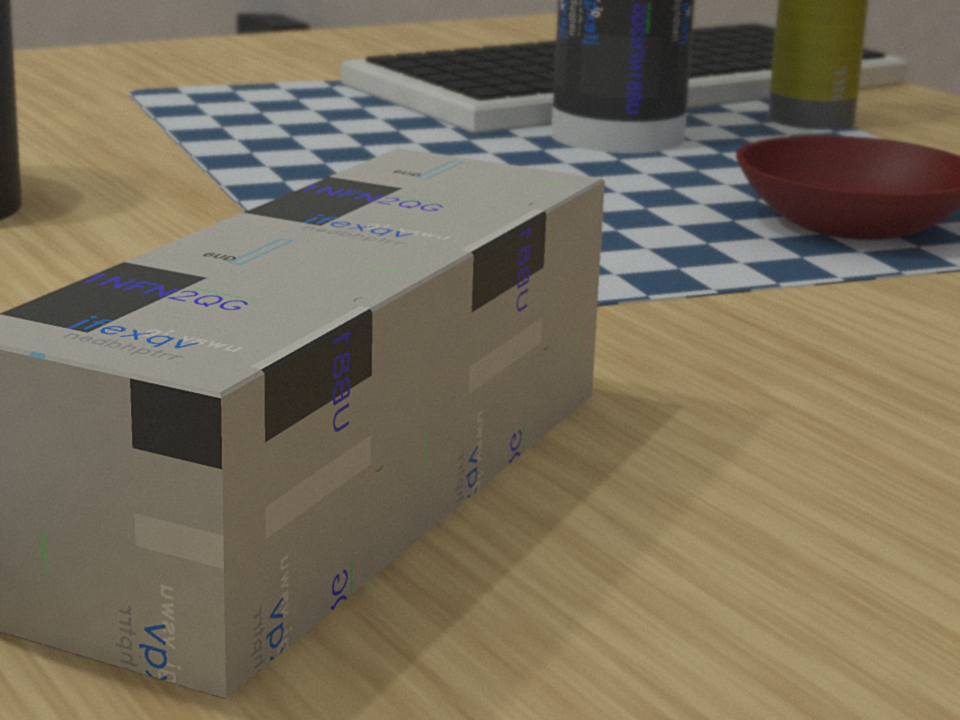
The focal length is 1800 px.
Operator: Looking at this photo, what's the depth of the bowl located at (853, 173), in millimeters?
Robot: About 781 mm
Operator: Report the depth value at the box located at (283, 406). Report lengths in millimeters.
Robot: About 379 mm
Operator: I'd like to know the distance between the box located at (283, 406) and the bowl located at (853, 173). Report lengths in millimeters.
Robot: About 460 mm
Operator: How far is the spot at (327, 214) from the spot at (875, 615), in millimeters?
Robot: About 176 mm
Operator: Would you say the spot at (327, 214) lies more than 200 mm from where the camera is? Reply YES or NO.
Robot: YES
Operator: what depth is the spot at (837, 472) at
Report lengths in millimeters.
Robot: About 506 mm
